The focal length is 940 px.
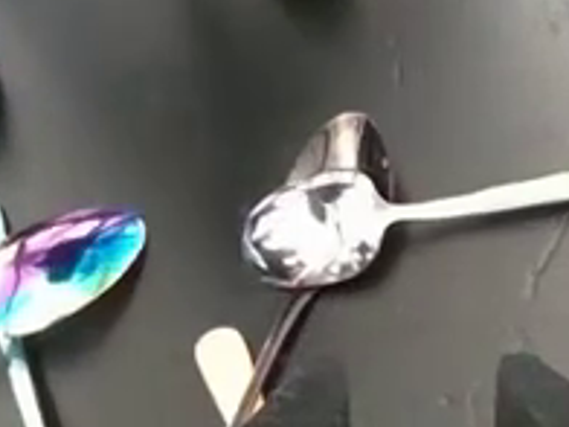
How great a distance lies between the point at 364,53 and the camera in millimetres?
341

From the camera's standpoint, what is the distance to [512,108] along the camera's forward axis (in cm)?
31.1

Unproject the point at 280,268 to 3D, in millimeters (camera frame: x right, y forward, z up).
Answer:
(-1, 303, -18)

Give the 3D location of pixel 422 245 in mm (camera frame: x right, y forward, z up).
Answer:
(44, 297, -10)

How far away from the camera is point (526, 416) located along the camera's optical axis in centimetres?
8.7

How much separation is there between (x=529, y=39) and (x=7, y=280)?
19.5 centimetres

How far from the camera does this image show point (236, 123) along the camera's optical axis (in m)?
0.344

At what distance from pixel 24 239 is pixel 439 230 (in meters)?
0.143

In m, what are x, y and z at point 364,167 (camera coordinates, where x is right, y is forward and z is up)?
(0.025, 0.297, 0.014)

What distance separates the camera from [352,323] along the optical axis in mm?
292

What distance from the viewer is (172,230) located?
330 millimetres

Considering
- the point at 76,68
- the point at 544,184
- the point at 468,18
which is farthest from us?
the point at 76,68

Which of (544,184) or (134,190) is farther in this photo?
(134,190)

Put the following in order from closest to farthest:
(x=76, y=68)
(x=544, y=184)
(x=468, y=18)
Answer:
(x=544, y=184)
(x=468, y=18)
(x=76, y=68)

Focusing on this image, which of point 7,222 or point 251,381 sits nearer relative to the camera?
point 251,381

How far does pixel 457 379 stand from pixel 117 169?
0.496 feet

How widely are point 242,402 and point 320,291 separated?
0.141 ft

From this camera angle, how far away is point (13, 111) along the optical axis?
38.2cm

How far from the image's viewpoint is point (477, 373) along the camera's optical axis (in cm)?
27.2

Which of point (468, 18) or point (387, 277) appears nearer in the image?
point (387, 277)

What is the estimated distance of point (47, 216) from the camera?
1.151 ft

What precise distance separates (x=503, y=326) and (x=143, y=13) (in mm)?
199

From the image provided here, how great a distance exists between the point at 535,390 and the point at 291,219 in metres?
0.212
